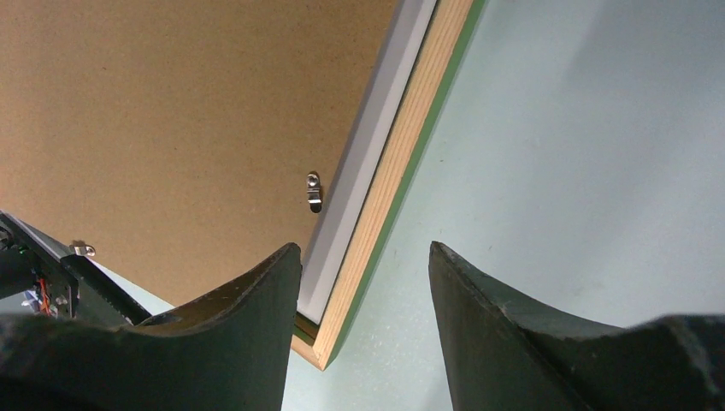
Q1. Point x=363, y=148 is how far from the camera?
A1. It's about 23.3 cm away.

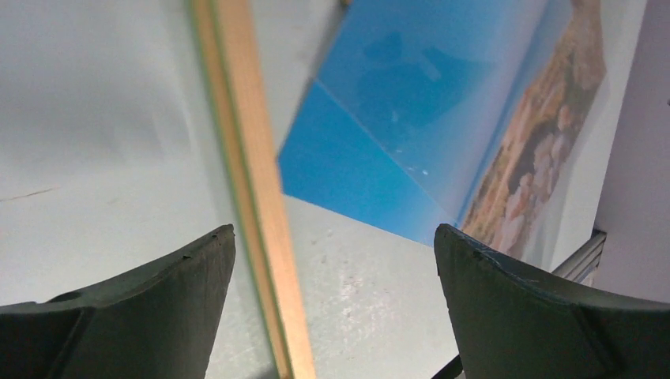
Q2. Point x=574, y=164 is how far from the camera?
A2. It's about 47.7 cm away.

